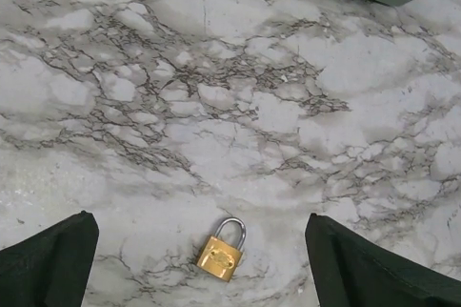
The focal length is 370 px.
From the tips of the fingers, how far forward along the approach axis is the brass padlock? about 80 mm
How much left-right adjustment before the fingers are lined up with the brass padlock? right by 9 mm
